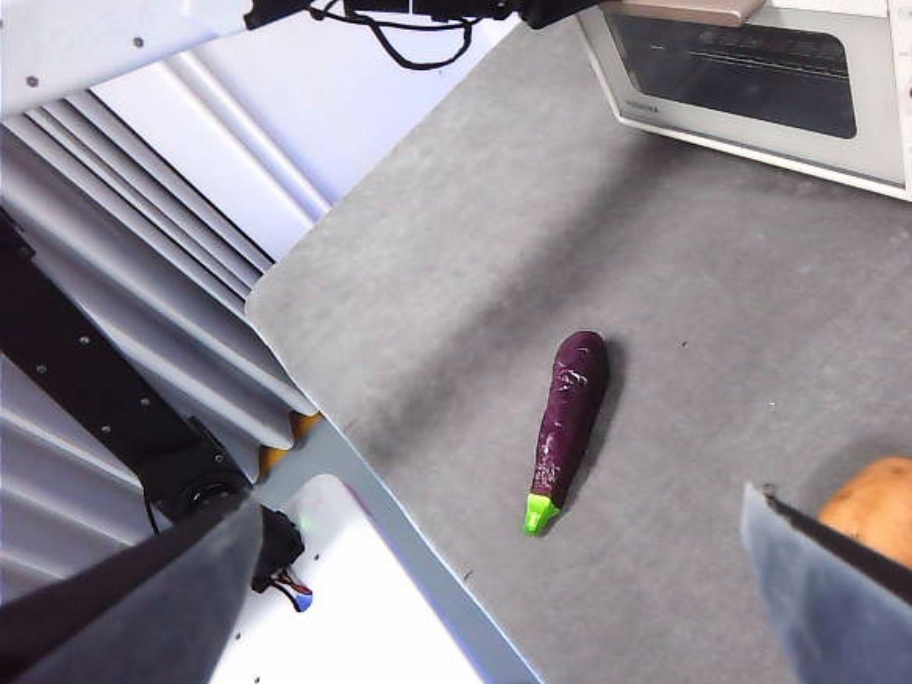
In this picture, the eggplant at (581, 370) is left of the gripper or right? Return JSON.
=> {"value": "right"}
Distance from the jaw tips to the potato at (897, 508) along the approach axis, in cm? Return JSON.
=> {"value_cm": 20.7}
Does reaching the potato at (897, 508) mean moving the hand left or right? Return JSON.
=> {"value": "right"}
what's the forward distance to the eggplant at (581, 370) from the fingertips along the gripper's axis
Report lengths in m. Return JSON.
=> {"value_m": 0.395}
